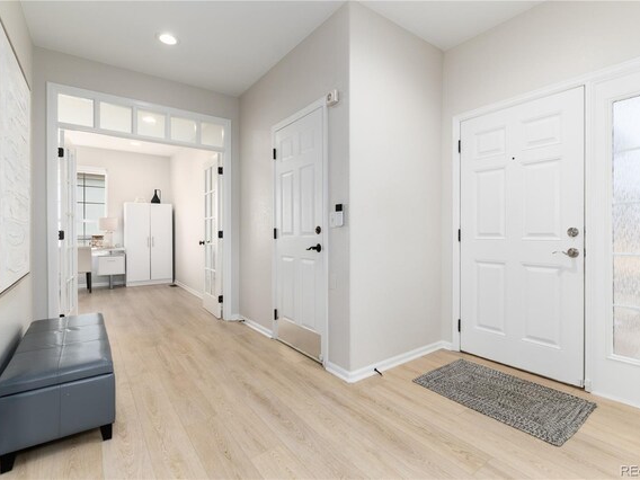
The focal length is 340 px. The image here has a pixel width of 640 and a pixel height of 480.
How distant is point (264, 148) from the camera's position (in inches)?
146

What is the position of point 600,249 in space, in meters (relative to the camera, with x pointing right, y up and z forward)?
(1.85, -0.06, 2.18)

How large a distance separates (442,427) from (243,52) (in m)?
3.42

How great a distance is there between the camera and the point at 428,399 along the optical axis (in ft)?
7.18

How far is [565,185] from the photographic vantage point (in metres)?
2.34

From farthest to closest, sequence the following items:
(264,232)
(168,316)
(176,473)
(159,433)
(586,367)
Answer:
(168,316) > (264,232) > (586,367) > (159,433) > (176,473)

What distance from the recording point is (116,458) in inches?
65.9

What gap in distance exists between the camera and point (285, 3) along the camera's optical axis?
8.38ft

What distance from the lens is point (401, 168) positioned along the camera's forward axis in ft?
9.26

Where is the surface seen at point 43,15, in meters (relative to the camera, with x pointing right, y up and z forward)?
(-2.16, 1.76, 2.75)

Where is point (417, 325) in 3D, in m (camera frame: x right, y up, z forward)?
(0.86, -0.75, 2.96)

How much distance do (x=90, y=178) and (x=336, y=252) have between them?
21.5 ft

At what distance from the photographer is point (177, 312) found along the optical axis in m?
4.68

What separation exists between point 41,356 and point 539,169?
3.35 m

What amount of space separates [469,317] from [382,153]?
161 centimetres

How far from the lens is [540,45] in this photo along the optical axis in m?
2.47

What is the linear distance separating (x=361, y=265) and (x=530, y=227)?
1.31 m

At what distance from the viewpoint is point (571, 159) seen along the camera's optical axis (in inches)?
90.4

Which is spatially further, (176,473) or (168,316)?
(168,316)

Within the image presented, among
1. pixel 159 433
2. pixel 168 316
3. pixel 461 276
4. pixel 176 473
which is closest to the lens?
pixel 176 473

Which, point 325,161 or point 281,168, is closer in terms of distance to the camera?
point 325,161

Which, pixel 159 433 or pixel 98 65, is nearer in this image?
pixel 159 433

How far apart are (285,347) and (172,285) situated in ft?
15.1
